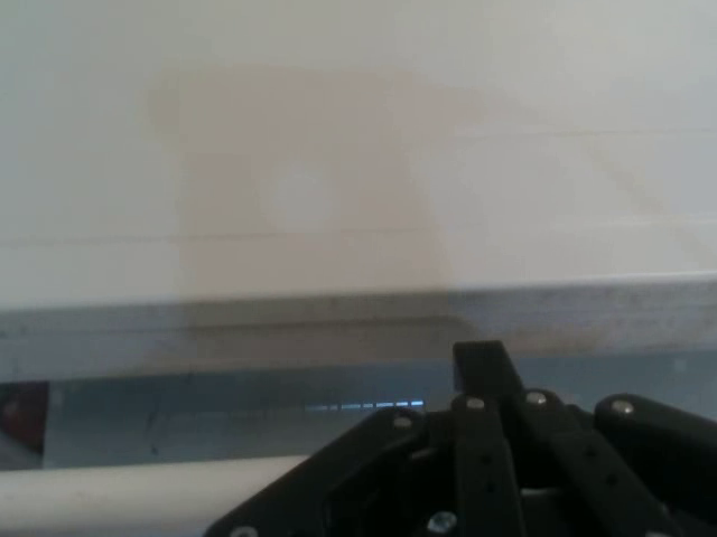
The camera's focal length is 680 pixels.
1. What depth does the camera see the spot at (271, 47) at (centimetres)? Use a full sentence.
Along the camera's viewing axis, the spot at (271, 47) is 23.8 cm out.
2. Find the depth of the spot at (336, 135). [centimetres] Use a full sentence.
From the viewpoint of this photo, the spot at (336, 135) is 22.1 cm away.
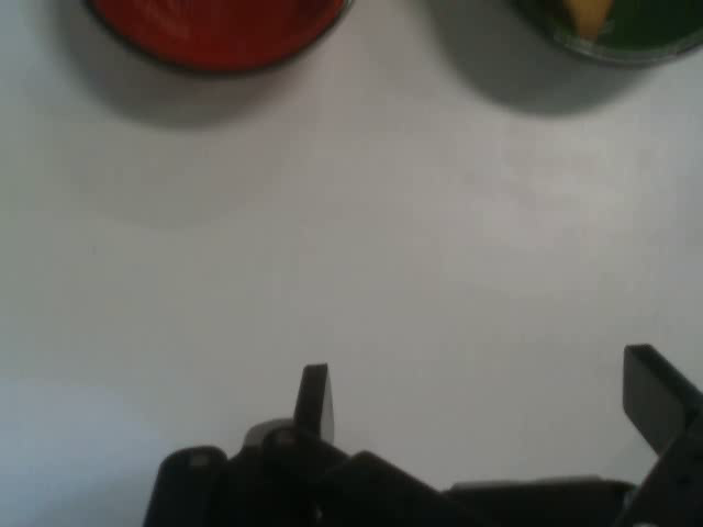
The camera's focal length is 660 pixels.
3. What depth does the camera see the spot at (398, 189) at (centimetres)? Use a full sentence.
Along the camera's viewing axis, the spot at (398, 189) is 31.2 cm out.
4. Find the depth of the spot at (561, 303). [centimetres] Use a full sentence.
From the viewpoint of this photo, the spot at (561, 303) is 31.4 cm away.
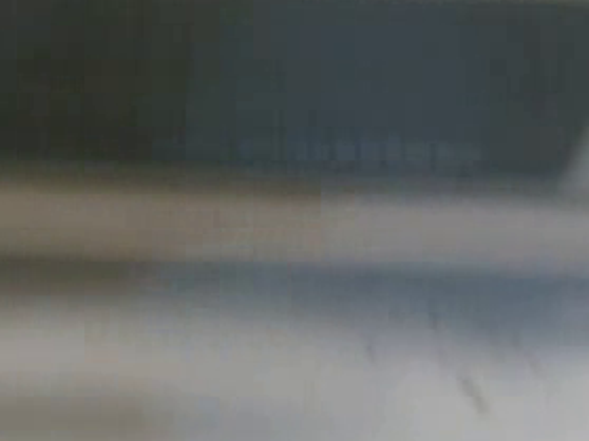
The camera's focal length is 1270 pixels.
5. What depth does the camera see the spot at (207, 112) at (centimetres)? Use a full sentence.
Along the camera's viewing axis, the spot at (207, 112) is 47.2 cm out.
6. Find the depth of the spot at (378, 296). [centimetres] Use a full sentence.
From the viewpoint of this photo, the spot at (378, 296) is 61.4 cm away.
